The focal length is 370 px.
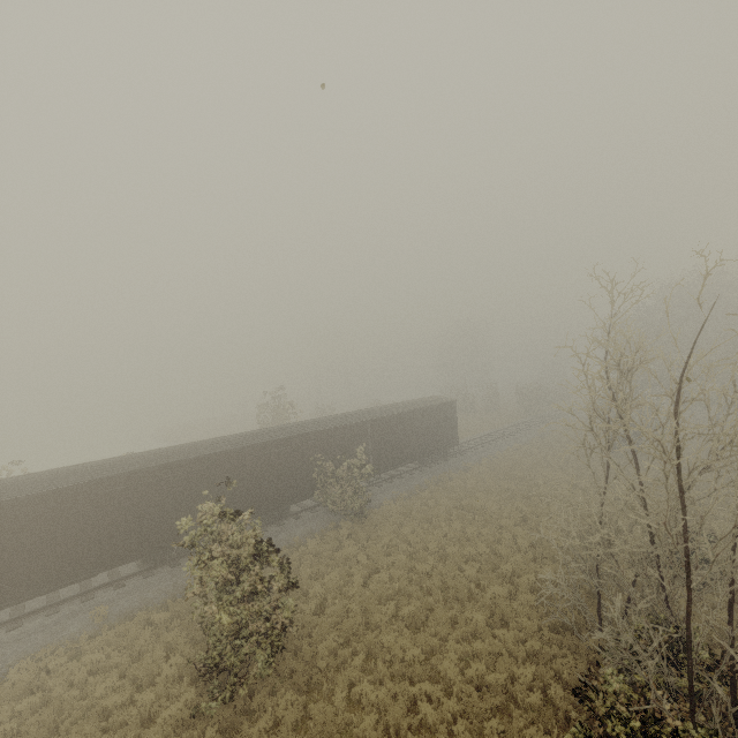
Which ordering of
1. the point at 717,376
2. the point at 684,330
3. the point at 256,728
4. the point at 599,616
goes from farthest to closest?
the point at 684,330 → the point at 717,376 → the point at 599,616 → the point at 256,728

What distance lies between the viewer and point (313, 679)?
34.4ft

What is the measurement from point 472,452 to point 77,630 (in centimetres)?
2630

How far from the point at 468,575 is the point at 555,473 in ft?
43.5

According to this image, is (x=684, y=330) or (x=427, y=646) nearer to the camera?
(x=427, y=646)

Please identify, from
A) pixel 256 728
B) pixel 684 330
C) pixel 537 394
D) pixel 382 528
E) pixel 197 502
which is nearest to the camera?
pixel 256 728

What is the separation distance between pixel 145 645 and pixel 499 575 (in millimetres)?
12772

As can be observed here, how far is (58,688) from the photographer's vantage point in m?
10.9

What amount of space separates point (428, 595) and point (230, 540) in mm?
8436

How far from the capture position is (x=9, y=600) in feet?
41.1

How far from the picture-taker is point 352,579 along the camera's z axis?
1498 centimetres

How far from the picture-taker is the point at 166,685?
1056 cm

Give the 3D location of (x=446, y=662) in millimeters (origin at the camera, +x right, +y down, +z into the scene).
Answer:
(2243, 8456, 10633)

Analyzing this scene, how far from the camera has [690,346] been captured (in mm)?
31625

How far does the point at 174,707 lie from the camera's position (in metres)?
9.91

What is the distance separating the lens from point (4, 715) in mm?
9984

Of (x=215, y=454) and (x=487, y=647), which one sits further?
(x=215, y=454)

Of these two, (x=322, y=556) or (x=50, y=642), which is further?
(x=322, y=556)

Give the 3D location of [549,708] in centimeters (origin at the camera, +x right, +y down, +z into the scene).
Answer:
(464, 874, 949)
